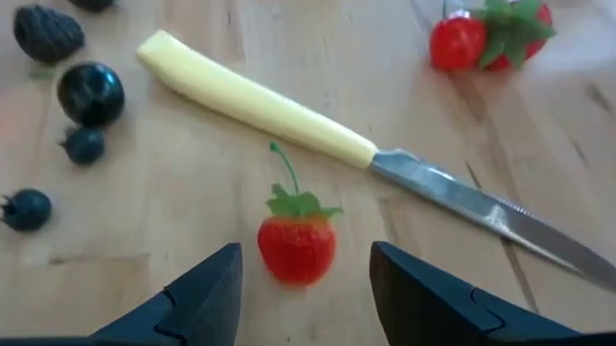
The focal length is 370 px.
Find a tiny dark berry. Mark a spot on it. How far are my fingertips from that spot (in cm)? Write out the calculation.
Where the fingertips would meet: at (313, 262), depth ≈ 10.9 cm
Tiny dark berry: at (26, 206), depth ≈ 12.4 cm
Ahead = object depth − fingertip depth = 12.4 − 10.9 = 1.5 cm
Right of the fingertips ≈ -9.5 cm
Down from the fingertips ≈ -1.6 cm
Total distance = √(ahead² + right² + down²) = √(1.5² + (-9.5)² + (-1.6)²) = 9.7 cm
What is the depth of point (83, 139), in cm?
13.6
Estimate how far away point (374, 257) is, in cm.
10.5
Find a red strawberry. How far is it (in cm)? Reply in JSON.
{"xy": [517, 19], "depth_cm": 16.2}
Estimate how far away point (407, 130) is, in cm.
16.3
